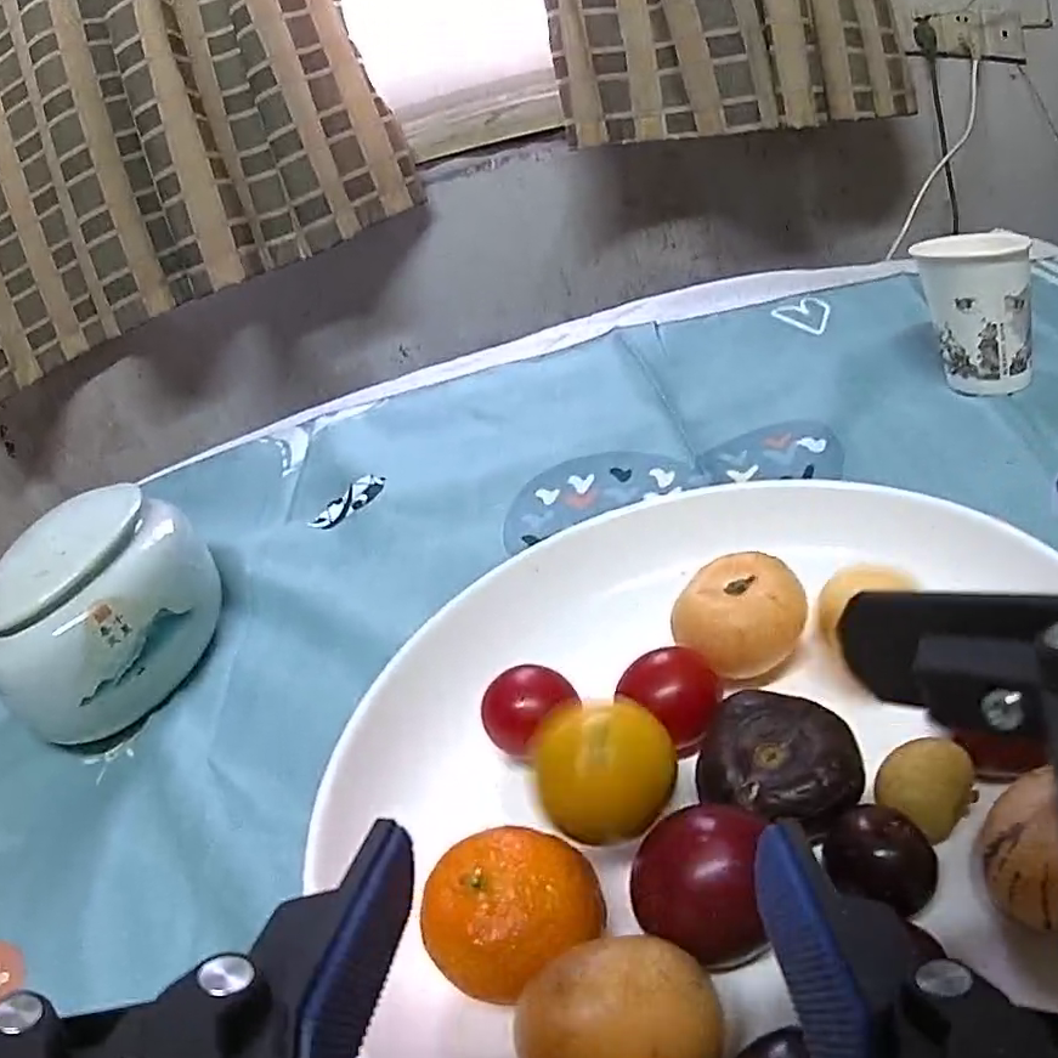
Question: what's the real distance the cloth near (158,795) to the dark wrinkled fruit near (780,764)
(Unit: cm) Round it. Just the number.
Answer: 24

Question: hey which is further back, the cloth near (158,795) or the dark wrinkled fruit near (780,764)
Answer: cloth

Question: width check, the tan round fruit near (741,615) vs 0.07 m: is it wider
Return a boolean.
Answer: False

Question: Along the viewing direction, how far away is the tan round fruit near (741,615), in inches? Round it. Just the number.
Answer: 9

